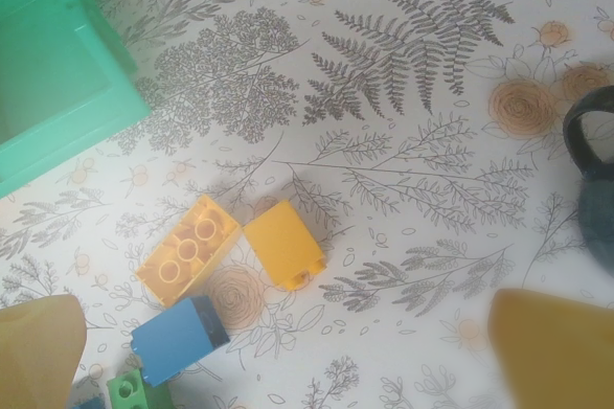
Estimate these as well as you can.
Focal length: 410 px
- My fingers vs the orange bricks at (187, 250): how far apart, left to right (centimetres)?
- left 5.8cm
